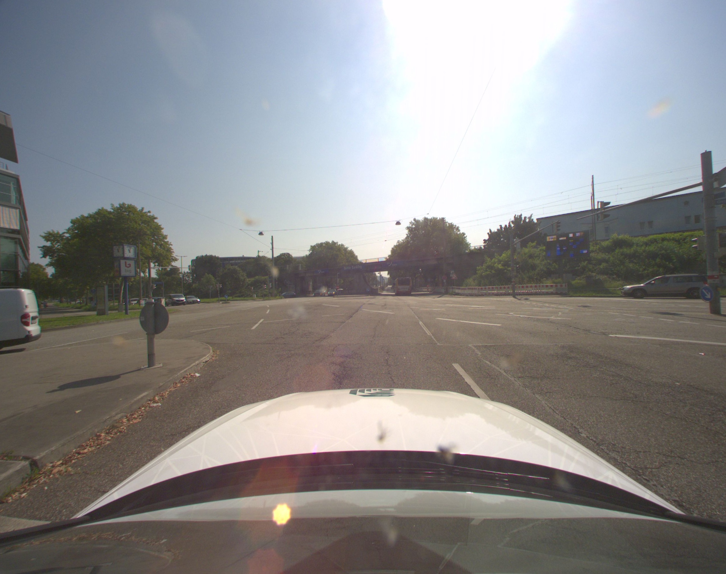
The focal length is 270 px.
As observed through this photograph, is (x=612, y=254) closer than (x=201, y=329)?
No

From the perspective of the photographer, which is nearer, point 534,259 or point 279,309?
point 279,309

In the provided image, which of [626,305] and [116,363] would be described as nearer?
[116,363]

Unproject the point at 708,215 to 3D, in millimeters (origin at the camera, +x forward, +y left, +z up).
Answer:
(44789, -56174, 11414)

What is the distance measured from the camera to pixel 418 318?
12.3m

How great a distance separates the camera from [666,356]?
534cm

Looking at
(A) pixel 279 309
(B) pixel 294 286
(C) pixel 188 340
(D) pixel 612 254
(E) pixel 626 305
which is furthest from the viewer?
(B) pixel 294 286

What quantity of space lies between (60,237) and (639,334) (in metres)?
72.4

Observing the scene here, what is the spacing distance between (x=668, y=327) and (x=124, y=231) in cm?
5257

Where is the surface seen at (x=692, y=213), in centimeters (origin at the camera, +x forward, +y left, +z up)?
(4596, -5487, 1202)

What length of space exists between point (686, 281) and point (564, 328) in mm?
17679

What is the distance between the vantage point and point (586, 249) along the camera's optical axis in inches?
1121

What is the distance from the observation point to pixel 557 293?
27.1 m

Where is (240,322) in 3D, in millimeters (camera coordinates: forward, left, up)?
(12570, 5888, -1675)

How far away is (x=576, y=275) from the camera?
29511 millimetres

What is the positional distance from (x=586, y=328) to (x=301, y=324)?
9.95 meters

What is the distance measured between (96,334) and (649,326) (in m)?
20.5

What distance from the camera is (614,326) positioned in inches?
336

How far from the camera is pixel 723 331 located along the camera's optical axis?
7338 mm

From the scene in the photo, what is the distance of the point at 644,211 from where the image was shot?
4958 centimetres

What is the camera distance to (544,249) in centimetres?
3602

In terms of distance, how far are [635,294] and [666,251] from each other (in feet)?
42.4

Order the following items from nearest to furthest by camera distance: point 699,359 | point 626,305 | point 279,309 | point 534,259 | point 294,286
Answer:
point 699,359 → point 626,305 → point 279,309 → point 534,259 → point 294,286
